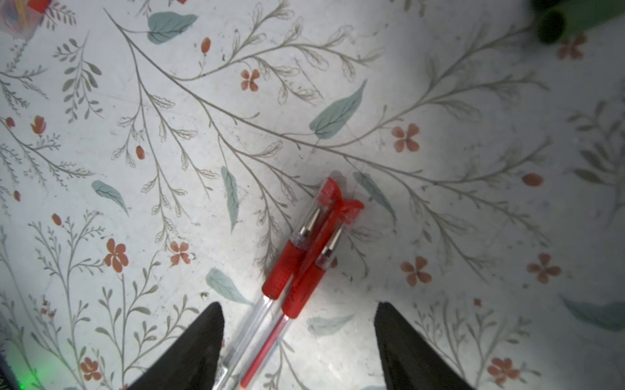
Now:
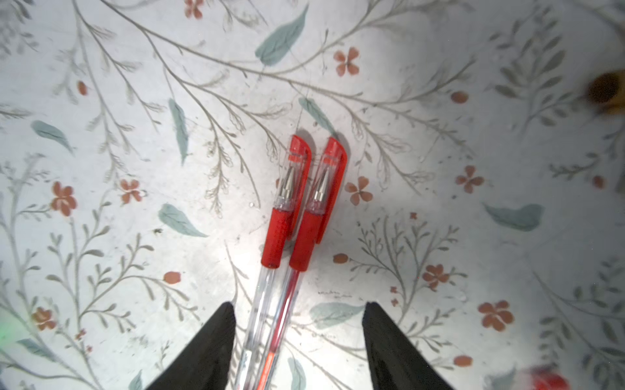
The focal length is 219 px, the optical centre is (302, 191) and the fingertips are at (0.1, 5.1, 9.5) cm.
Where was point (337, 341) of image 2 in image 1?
out of view
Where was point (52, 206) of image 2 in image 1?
[105, 262]
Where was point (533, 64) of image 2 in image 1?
[620, 148]
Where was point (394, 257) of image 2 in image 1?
[454, 345]
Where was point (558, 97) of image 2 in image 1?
out of view
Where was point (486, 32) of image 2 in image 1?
[564, 112]
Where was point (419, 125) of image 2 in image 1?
[485, 206]
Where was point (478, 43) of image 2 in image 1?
[555, 124]
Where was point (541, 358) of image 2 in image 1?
out of view
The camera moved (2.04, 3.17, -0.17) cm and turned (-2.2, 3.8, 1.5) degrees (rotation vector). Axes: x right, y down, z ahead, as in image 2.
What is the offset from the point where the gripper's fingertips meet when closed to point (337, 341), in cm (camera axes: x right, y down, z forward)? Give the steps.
Match in image 1: out of view, so can't triangulate
Estimated depth ≈ 12.3 cm
Right of the camera ≈ 2.0 cm
Down from the camera ≈ 7.9 cm
Offset = (right, down, depth) - fingertips = (2.0, 7.9, 12.3) - (0.1, 5.1, 9.5) = (1.9, 2.8, 2.8) cm
Would the fingertips close on that exact spot? no
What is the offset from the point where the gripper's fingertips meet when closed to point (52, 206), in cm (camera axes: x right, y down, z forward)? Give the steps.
Match in image 1: (105, 262)
Lens distortion: small, but non-square pixels can throw off triangulation
Estimated depth ≈ 13.5 cm
Right of the camera = (x - centre x) × depth / focal length = (52 - 302) × 13.5 / 219 = -15.4 cm
Down from the camera = (y - centre y) × depth / focal length = (206 - 191) × 13.5 / 219 = 0.9 cm
Offset = (right, down, depth) - fingertips = (-15.4, 0.9, 13.5) - (0.1, 5.1, 9.5) = (-15.5, -4.2, 4.0) cm
Would the fingertips close on that exact spot? no
